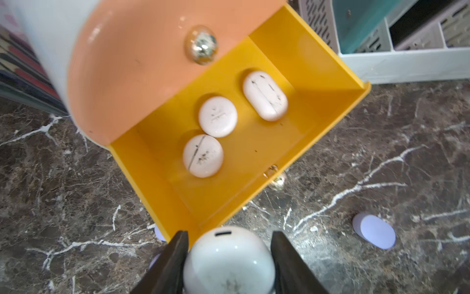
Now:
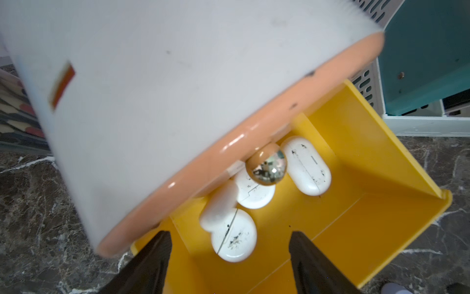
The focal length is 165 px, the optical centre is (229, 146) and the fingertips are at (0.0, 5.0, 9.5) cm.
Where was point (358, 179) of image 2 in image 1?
[312, 103]
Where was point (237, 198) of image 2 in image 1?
[202, 127]
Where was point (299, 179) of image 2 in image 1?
[258, 105]
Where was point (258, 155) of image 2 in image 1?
[191, 33]
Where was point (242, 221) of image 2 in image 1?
[209, 143]
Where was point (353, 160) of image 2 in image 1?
[306, 86]
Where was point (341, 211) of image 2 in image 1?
[299, 133]
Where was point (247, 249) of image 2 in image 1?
[214, 164]
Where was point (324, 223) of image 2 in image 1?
[285, 144]
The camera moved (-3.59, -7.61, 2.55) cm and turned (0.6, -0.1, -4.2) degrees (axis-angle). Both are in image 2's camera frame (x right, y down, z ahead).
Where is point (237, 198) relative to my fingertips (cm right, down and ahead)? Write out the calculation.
In image 1: (202, 127)
Lens distortion: small
With the camera's turn undone = (202, 127) rotated by (-0.6, 0.1, 4.2) degrees = (204, 127)
Disparity in y = 127 - 198 = -71 px
Pixels from centre = 127 - 146 = -19 px
Depth = (focal length × move down - pixels from centre × move ahead) / disparity = (165 × (-7.61) - (-19) × 2.55) / (-71) = (-1255.65 - (-48.45)) / (-71) = -1207.2 / (-71) = 17.0 cm
Right of the camera ≈ 0.7 cm
Down from the camera ≈ 5.0 cm
From the fingertips = (right, down, depth) - fingertips = (0.7, 5.0, 17.0) - (0.0, 5.0, 9.5) = (0.7, 0.0, 7.5) cm
Would closing now pinch that exact spot? no
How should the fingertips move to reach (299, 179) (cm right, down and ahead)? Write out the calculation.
In image 1: (258, 105)
Lens distortion: small
With the camera's turn undone = (258, 105) rotated by (-0.6, 0.1, 4.2) degrees = (261, 109)
Disparity in y = 109 - 179 = -70 px
Pixels from centre = 109 - 146 = -37 px
Depth = (focal length × move down - pixels from centre × move ahead) / disparity = (165 × (-7.61) - (-37) × 2.55) / (-70) = (-1255.65 - (-94.35)) / (-70) = -1161.3 / (-70) = 16.6 cm
Right of the camera = (x - centre x) × depth / focal length = (299 - 229) × 16.6 / 165 = 7.0 cm
Down from the camera = (y - centre y) × depth / focal length = (179 - 146) × 16.6 / 165 = 3.3 cm
From the fingertips = (right, down, depth) - fingertips = (7.0, 3.3, 16.6) - (0.0, 5.0, 9.5) = (7.0, -1.7, 7.1) cm
Would closing now pinch that exact spot? no
